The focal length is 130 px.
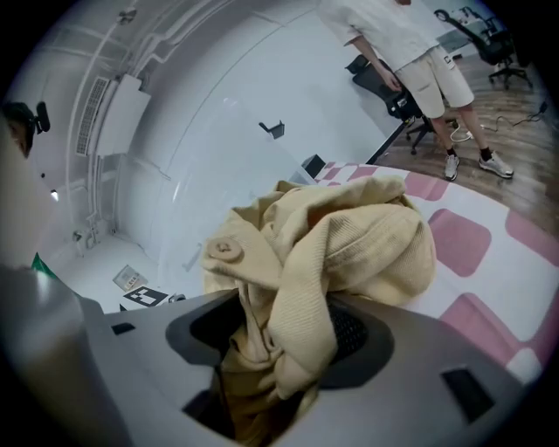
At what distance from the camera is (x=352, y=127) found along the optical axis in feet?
4.301

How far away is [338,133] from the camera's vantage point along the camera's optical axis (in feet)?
4.447

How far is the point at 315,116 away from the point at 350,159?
70.3 centimetres

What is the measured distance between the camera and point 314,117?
1274mm

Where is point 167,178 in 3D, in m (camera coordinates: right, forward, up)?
(-1.581, 1.503, 0.683)

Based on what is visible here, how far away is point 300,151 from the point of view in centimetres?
146.0

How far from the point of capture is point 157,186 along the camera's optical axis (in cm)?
153.5

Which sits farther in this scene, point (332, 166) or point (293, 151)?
point (293, 151)

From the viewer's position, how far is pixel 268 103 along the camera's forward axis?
1195mm

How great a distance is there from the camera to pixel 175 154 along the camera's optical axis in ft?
4.527

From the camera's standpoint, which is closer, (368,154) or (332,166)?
(332,166)

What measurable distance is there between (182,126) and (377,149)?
2.625 meters

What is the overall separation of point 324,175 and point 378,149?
5.705ft

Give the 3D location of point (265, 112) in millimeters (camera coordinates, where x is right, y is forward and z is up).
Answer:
(-147, 1242, 1319)

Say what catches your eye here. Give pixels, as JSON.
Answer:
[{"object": "button", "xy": [224, 250]}]

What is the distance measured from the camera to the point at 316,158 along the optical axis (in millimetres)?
593

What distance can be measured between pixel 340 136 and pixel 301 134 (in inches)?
19.58

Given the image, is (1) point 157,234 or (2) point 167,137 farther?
(1) point 157,234
